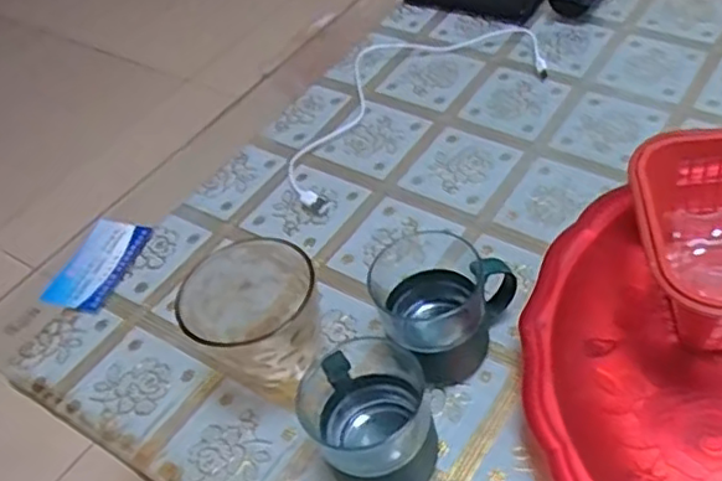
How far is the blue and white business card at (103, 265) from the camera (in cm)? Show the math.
Edges: (129, 223), (65, 308)
True size ≈ 8.8 cm
Apparent size = √((129 - 65)² + (308 - 223)²) = 106 px
Focal length ≈ 720 px
Depth = focal length × true size / apparent size = 720 × 8.8 / 106 = 59.8 cm
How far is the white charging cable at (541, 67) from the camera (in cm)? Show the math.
Edges: (286, 179), (532, 30)
True size ≈ 27.9 cm
Apparent size = √((532 - 286)² + (179 - 30)²) = 288 px
Depth = focal length × true size / apparent size = 720 × 27.9 / 288 = 69.8 cm
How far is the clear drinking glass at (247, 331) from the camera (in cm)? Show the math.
Edges: (277, 238), (278, 404)
True size ≈ 11.1 cm
Apparent size = √((278 - 277)² + (404 - 238)²) = 166 px
Depth = focal length × true size / apparent size = 720 × 11.1 / 166 = 48.1 cm
